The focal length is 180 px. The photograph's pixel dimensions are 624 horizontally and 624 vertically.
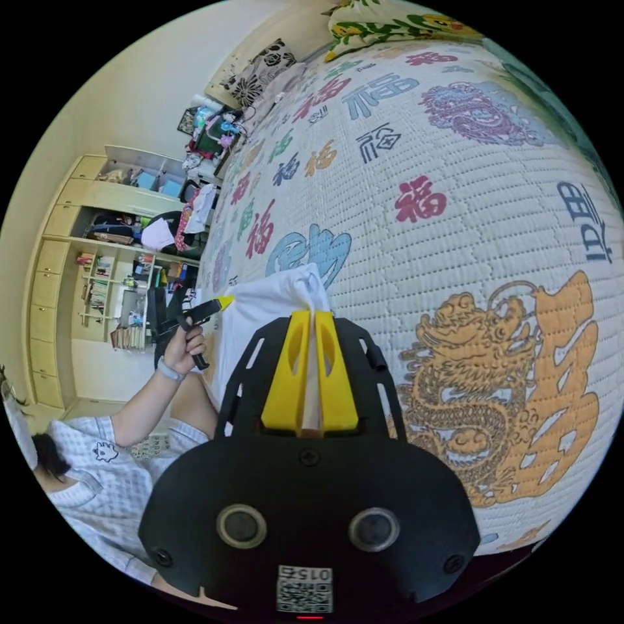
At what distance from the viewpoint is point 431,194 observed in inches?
4.81

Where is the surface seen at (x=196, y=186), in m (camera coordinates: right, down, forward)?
(-1.123, -1.310, 1.354)

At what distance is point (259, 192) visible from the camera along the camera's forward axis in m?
0.40

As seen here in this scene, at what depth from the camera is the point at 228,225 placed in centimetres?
57.9

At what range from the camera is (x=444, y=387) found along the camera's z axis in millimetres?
109

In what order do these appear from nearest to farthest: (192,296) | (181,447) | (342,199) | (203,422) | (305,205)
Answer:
(342,199)
(305,205)
(181,447)
(203,422)
(192,296)

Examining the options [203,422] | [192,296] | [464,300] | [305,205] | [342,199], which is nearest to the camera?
[464,300]

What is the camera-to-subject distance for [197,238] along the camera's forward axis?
1418mm

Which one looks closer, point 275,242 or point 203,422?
point 275,242

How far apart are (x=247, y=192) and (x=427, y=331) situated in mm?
609

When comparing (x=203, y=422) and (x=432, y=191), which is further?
(x=203, y=422)

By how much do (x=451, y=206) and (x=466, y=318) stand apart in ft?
0.31

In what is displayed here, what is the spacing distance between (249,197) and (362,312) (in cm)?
50.7

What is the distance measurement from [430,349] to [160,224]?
7.660 ft

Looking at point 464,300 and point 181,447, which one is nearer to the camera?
point 464,300

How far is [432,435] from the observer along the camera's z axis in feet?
0.35

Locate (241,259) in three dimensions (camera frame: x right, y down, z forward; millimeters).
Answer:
(-162, -142, 414)

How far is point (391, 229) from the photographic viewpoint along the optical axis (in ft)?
0.50

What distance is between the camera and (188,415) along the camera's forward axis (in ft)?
1.75

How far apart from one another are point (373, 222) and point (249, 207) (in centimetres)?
40.6

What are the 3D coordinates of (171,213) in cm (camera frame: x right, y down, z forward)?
(-151.1, -115.0, 149.3)

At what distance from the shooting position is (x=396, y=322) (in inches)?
5.71

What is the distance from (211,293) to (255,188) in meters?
0.38
